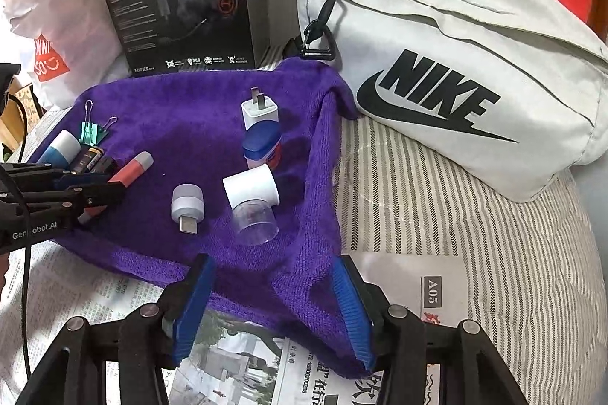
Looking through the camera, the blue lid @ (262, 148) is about 0.175 meters away.
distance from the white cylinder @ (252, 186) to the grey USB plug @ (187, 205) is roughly 0.046 meters
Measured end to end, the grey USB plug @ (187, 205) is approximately 0.034 meters.
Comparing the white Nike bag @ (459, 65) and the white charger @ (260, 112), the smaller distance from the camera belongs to the white Nike bag.
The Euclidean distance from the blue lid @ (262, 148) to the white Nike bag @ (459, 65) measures 0.157 meters.
